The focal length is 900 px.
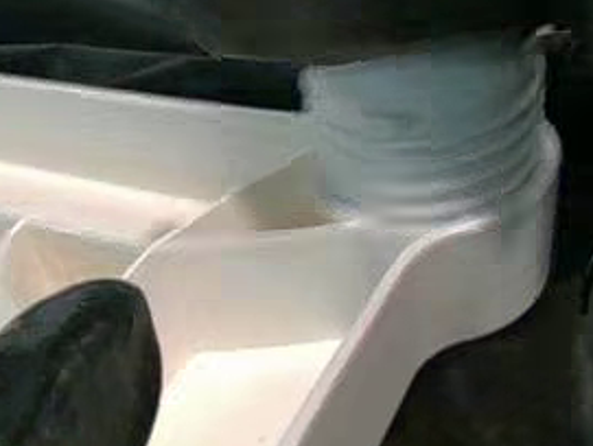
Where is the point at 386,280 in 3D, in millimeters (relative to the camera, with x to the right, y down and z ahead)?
(15, 9, 145)

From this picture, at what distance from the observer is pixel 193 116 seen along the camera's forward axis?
0.191m

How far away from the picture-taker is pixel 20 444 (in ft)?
0.217

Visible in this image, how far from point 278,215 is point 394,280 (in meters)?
0.032

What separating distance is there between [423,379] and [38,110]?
0.116m

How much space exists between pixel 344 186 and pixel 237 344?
0.035 metres

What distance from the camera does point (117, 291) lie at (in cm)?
9.5

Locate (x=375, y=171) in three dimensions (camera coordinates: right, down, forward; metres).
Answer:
(0.014, -0.009, 0.156)

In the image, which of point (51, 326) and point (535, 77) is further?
point (535, 77)

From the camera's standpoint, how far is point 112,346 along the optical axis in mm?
85

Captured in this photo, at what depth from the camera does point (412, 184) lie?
0.153 metres

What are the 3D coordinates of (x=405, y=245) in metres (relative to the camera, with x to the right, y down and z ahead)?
(0.019, 0.004, 0.154)

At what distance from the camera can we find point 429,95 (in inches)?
5.63

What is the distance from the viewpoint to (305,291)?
16.1 centimetres

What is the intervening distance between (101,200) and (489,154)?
9.7 cm

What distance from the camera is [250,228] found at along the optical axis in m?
0.164

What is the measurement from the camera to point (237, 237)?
0.528ft

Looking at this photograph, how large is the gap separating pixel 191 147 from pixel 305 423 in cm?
8.8

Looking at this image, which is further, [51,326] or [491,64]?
[491,64]
